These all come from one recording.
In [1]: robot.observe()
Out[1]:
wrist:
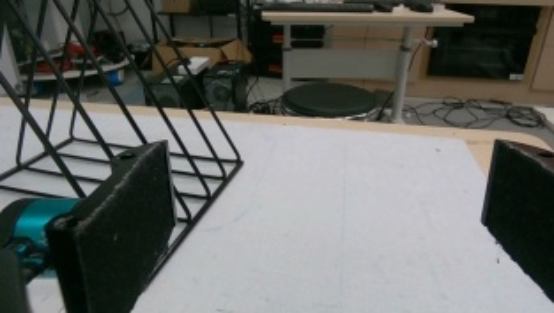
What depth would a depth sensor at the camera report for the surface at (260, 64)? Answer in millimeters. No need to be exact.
roughly 2964 mm

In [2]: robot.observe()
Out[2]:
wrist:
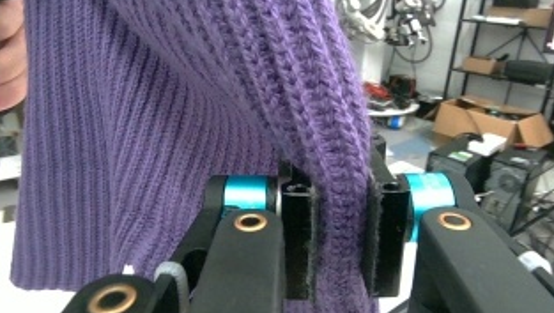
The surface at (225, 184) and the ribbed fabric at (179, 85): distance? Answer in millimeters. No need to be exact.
roughly 71 mm

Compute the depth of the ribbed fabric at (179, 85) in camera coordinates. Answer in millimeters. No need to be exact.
roughly 146 mm

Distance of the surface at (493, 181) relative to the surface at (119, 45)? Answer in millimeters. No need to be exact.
roughly 1750 mm

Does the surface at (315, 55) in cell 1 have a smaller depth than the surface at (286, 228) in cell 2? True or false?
false

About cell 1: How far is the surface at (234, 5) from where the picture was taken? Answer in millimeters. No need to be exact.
roughly 2950 mm

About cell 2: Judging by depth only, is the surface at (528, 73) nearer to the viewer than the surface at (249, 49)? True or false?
false

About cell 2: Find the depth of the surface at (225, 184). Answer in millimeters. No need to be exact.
roughly 87 mm

